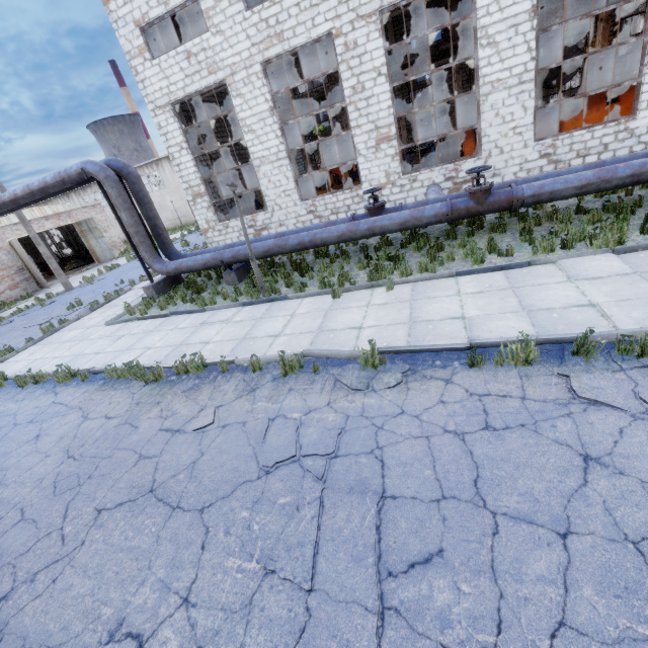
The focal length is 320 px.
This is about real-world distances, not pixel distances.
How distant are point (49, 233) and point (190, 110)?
29.1 meters

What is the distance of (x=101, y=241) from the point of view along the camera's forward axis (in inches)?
1161

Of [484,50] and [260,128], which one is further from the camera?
[260,128]

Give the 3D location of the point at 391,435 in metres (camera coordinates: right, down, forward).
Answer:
(0.86, 1.44, 4.16)

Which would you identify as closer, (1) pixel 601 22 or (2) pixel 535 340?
(2) pixel 535 340

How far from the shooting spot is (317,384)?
552cm

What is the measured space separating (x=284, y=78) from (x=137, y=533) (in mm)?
33127

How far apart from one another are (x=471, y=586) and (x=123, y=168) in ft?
49.8

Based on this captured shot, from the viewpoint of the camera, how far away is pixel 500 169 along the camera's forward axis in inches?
470

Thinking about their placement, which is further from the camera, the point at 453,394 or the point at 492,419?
the point at 453,394

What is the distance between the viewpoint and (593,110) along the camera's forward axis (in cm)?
1269

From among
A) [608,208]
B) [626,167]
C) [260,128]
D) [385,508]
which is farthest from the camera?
[260,128]

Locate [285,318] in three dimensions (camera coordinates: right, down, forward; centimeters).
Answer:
(-100, -14, 829)

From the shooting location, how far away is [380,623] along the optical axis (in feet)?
8.47

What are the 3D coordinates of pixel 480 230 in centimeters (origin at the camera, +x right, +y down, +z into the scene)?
(495, -296, 1025)

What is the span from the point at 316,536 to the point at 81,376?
780cm

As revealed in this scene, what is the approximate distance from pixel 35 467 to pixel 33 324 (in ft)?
43.5

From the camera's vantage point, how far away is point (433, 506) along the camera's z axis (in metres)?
3.25

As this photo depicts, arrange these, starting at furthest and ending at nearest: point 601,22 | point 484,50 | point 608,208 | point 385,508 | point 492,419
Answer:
point 601,22 > point 484,50 > point 608,208 > point 492,419 > point 385,508

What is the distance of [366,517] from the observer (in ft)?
10.8

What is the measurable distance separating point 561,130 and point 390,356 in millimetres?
14098

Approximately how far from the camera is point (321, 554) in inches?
122

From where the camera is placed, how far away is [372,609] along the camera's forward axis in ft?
8.67
